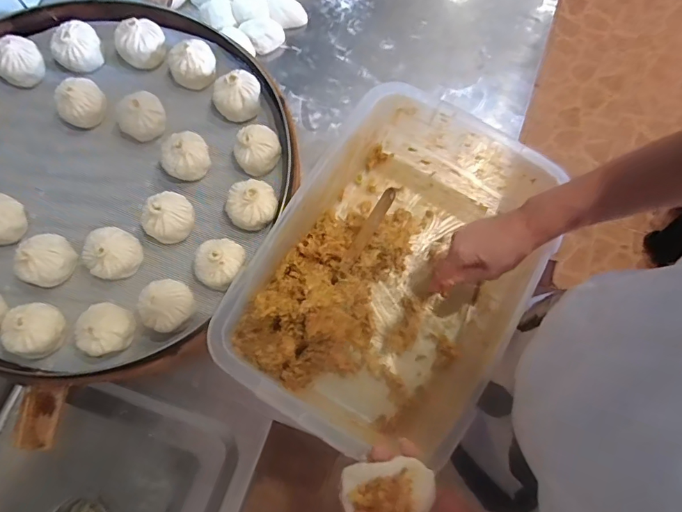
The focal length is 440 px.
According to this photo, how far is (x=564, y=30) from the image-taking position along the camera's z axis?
5.594 feet

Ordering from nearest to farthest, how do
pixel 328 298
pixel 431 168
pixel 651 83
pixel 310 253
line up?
1. pixel 328 298
2. pixel 310 253
3. pixel 431 168
4. pixel 651 83

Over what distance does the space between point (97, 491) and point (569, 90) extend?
183.8 centimetres

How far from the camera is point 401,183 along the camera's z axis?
660 mm

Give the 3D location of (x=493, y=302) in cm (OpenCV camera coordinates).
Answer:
(19.1, 5.8, 54.9)

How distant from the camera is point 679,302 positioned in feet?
0.754

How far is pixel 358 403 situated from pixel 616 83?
1.696m

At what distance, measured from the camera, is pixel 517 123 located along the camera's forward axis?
674 mm

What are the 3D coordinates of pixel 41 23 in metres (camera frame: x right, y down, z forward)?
(-0.411, -0.319, 0.602)

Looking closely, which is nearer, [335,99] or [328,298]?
[328,298]

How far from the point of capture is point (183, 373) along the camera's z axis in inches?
22.91

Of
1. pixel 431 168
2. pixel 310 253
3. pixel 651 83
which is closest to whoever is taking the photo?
pixel 310 253

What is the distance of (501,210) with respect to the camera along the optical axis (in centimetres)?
63.1

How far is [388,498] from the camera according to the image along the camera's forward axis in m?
0.389

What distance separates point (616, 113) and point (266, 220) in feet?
5.272

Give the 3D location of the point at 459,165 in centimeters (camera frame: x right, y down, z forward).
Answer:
(16.4, -12.5, 60.5)

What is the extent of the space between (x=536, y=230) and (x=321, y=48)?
461 mm

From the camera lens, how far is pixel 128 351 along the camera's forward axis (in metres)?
0.528

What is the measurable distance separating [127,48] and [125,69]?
42 mm

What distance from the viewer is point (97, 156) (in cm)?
57.7

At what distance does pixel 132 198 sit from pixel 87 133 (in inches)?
4.48

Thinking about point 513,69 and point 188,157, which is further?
point 513,69

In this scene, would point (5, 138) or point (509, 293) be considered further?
point (5, 138)
